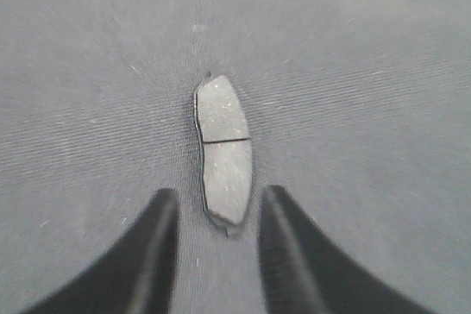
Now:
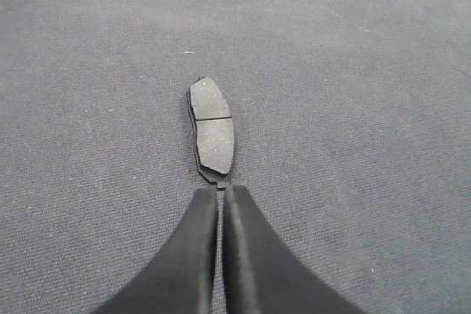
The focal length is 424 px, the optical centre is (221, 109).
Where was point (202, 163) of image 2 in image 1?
[209, 207]
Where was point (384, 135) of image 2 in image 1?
[442, 156]
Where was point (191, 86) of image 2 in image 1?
[200, 90]
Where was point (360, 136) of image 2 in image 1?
[411, 158]
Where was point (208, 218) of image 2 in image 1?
on the gripper
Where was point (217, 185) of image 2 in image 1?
[227, 231]
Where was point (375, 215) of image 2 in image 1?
[418, 269]
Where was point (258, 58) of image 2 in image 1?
[289, 37]
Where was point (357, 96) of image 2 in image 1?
[414, 96]
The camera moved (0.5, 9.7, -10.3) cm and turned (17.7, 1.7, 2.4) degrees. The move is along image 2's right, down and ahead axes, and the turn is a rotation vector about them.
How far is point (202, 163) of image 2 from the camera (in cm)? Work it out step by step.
Same point in image 1: (209, 207)
Lens distortion: small
Without the rotation = (209, 207) rotated by (-17.7, -1.7, -2.4) degrees = (202, 362)
Parallax in y = 362 − 163 = 199 px
Pixels from centre = 362 − 109 = 253 px
Depth = (focal length × move down − pixels from centre × move ahead) / parallax = (424 × 9.7 − 253 × (-10.3)) / 199 = (4112.8 − (-2605.9)) / 199 = 6718.7 / 199 = 33.8 cm
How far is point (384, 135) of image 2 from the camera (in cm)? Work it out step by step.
Same point in image 1: (442, 156)
Lens distortion: small
Without the rotation = (442, 156) rotated by (-17.7, -1.7, -2.4) degrees = (448, 286)
Parallax in y = 286 − 135 = 151 px
Pixels from centre = 286 − 109 = 177 px
Depth = (focal length × move down − pixels from centre × move ahead) / parallax = (424 × 9.7 − 177 × (-10.3)) / 151 = (4112.8 − (-1823.1)) / 151 = 5935.9 / 151 = 39.3 cm
